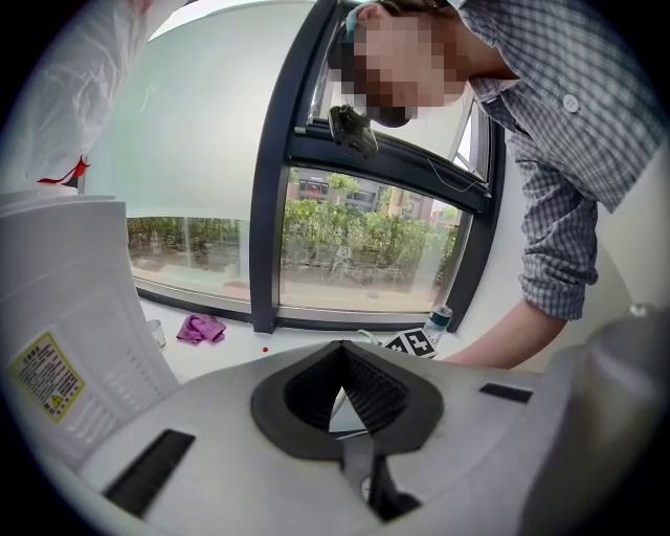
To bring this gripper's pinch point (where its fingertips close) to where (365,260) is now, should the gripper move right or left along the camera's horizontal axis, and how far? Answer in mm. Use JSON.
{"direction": "right", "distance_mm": 115}

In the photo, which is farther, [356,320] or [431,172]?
[356,320]

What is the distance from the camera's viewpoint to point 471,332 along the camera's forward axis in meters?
0.605

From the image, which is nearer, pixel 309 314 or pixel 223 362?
pixel 223 362

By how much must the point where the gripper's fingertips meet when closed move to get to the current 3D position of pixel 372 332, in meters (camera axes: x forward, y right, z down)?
(0.546, 0.147, 0.235)

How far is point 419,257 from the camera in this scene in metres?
0.693

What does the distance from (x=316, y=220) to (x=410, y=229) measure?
15.82 inches

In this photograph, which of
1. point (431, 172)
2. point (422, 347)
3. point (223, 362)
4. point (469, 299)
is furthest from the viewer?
point (469, 299)

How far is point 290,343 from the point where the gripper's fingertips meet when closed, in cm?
50.8

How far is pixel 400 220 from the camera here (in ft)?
2.033

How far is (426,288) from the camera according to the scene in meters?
0.764

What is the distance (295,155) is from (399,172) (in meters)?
0.338

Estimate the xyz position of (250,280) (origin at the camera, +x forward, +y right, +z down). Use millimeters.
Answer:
(473, -278, 43)

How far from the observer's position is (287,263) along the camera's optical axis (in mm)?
618

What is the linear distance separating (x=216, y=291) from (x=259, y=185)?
52.5cm

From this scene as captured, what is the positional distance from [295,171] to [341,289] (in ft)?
1.671

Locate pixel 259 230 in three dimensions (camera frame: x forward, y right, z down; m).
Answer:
(0.430, -0.228, -0.106)

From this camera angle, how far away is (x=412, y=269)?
71.1 centimetres

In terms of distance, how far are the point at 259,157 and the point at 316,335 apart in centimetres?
63.5

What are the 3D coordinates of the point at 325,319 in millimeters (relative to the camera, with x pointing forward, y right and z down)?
(619, -48, 215)

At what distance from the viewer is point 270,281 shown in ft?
1.591

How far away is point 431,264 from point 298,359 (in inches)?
32.02

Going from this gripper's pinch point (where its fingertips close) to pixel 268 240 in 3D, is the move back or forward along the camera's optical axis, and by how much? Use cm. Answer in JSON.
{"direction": "forward", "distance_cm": 33.3}

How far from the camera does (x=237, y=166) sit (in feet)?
1.457

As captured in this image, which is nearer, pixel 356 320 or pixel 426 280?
pixel 356 320

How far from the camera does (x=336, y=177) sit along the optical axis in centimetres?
53.2

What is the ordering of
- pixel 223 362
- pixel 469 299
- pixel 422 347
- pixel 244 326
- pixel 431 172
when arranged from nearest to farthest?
pixel 422 347 → pixel 223 362 → pixel 431 172 → pixel 244 326 → pixel 469 299
